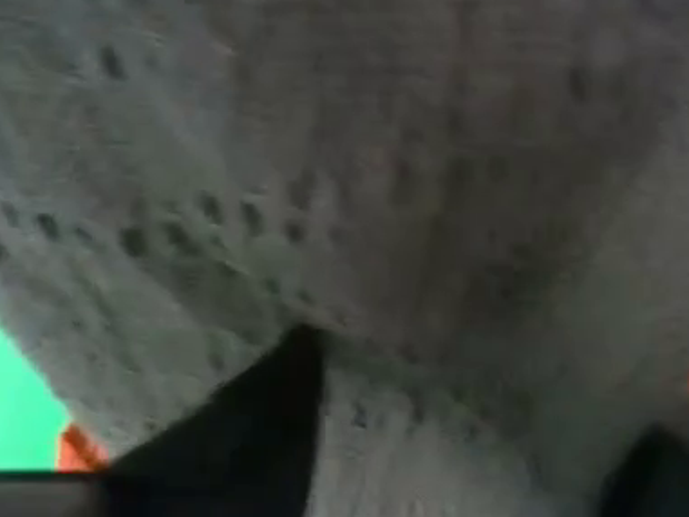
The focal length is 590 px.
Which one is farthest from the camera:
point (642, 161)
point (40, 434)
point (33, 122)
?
point (40, 434)

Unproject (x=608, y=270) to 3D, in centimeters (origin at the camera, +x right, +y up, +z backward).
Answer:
(3.3, -0.1, -7.0)

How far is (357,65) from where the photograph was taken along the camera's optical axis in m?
0.071

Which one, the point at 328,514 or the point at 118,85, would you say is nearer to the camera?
the point at 118,85

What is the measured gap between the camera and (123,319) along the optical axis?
0.105 metres

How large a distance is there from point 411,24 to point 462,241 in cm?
2.8

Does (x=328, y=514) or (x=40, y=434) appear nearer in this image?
(x=328, y=514)

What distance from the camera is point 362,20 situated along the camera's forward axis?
68 millimetres

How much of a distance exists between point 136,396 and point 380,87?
0.079 m

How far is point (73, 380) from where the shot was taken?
0.391 ft

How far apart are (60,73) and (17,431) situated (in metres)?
0.358

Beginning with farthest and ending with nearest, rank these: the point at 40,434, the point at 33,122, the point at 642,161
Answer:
the point at 40,434
the point at 33,122
the point at 642,161

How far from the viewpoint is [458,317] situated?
83 millimetres

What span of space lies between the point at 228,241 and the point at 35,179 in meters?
0.034

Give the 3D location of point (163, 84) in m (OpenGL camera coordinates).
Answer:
(-0.024, 0.024, -0.080)

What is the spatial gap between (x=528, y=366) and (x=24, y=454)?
14.40 inches

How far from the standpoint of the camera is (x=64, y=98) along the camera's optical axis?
0.087 meters

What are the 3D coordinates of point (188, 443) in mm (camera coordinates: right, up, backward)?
(-17, -20, -64)

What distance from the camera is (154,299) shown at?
0.332ft

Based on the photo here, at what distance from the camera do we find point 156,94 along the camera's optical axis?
0.267 ft

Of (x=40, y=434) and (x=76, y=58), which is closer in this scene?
(x=76, y=58)

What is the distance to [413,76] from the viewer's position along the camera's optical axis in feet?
0.229
